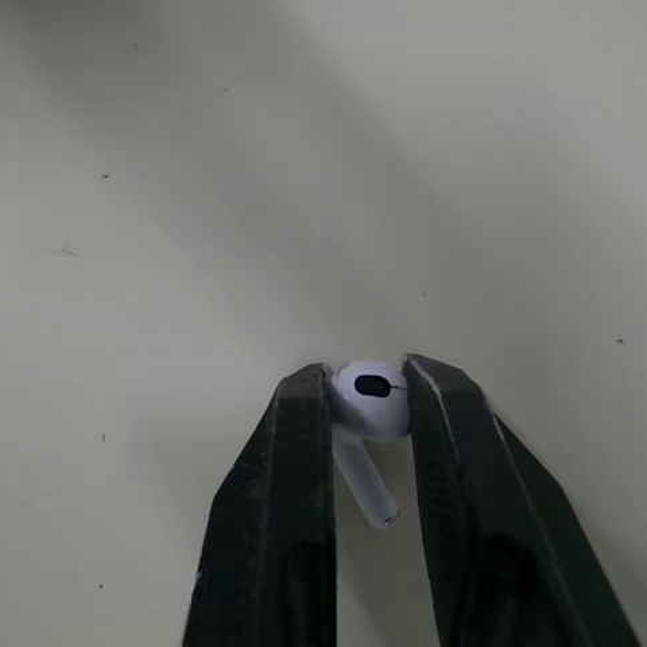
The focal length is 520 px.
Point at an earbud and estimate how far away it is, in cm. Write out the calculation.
Pixel: (372, 403)
Edge pixels: (365, 362), (379, 527)
Span in the image = sqrt((379 - 365)^2 + (527 - 362)^2) = 166 px
True span: about 3.1 cm
Distance from the camera = focal length * true span / span in the image = 520 * 3.1 / 166 = 9.7 cm
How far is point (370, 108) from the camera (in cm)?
12.5
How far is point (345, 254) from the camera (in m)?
0.120
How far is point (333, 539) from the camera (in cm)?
6.2
